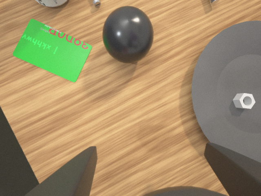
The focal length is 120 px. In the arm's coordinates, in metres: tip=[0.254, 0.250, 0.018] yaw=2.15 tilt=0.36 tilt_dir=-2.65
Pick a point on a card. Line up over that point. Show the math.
Card: pixel (52, 50)
Spot straight below the gripper: (141, 134)
Offset right in the picture ~ -0.114 m
Offset up in the picture ~ 0.113 m
Picture right, in the arm's axes = (cos(yaw), sin(yaw)) = (cos(2.15), sin(2.15)) = (-0.547, 0.837)
Picture up, in the arm's axes = (-sin(yaw), cos(yaw)) = (-0.837, -0.547)
Move = offset right * picture right + offset up * picture up = -0.114 * (-0.547, 0.837) + 0.113 * (-0.837, -0.547) = (-0.032, -0.157) m
Goal = tip + move = (0.254, 0.250) + (-0.032, -0.157) = (0.222, 0.093) m
Length of the move = sqrt((-0.032)**2 + (-0.157)**2) = 0.160 m
Lined up to begin with (within 0.02 m)? 0.160 >= 0.02, so no
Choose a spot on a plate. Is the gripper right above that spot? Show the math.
Plate: pixel (222, 83)
Spot straight below the gripper: (141, 134)
Offset right in the picture ~ 0.113 m
Offset up in the picture ~ 0.067 m
Picture right, in the arm's axes = (cos(yaw), sin(yaw)) = (cos(2.15), sin(2.15)) = (-0.547, 0.837)
Picture up, in the arm's axes = (-sin(yaw), cos(yaw)) = (-0.837, -0.547)
Move = offset right * picture right + offset up * picture up = 0.113 * (-0.547, 0.837) + 0.067 * (-0.837, -0.547) = (-0.118, 0.058) m
Goal = tip + move = (0.254, 0.250) + (-0.118, 0.058) = (0.136, 0.308) m
Length of the move = sqrt((-0.118)**2 + 0.058**2) = 0.131 m
Lined up (within 0.02 m)? 0.131 >= 0.02, so no
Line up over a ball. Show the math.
Ball: pixel (127, 34)
Spot straight below the gripper: (141, 134)
Offset right in the picture ~ -0.018 m
Offset up in the picture ~ 0.105 m
Picture right, in the arm's axes = (cos(yaw), sin(yaw)) = (cos(2.15), sin(2.15)) = (-0.547, 0.837)
Picture up, in the arm's axes = (-sin(yaw), cos(yaw)) = (-0.837, -0.547)
Move = offset right * picture right + offset up * picture up = -0.018 * (-0.547, 0.837) + 0.105 * (-0.837, -0.547) = (-0.078, -0.073) m
Goal = tip + move = (0.254, 0.250) + (-0.078, -0.073) = (0.176, 0.177) m
Length of the move = sqrt((-0.078)**2 + (-0.073)**2) = 0.107 m
Lined up to begin with (within 0.02 m)? 0.107 >= 0.02, so no
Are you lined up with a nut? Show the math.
Nut: pixel (246, 99)
Spot straight below the gripper: (141, 134)
Offset right in the picture ~ 0.143 m
Offset up in the picture ~ 0.044 m
Picture right, in the arm's axes = (cos(yaw), sin(yaw)) = (cos(2.15), sin(2.15)) = (-0.547, 0.837)
Picture up, in the arm's axes = (-sin(yaw), cos(yaw)) = (-0.837, -0.547)
Move = offset right * picture right + offset up * picture up = 0.143 * (-0.547, 0.837) + 0.044 * (-0.837, -0.547) = (-0.115, 0.096) m
Goal = tip + move = (0.254, 0.250) + (-0.115, 0.096) = (0.139, 0.346) m
Length of the move = sqrt((-0.115)**2 + 0.096**2) = 0.150 m
Lined up (within 0.02 m)? 0.150 >= 0.02, so no
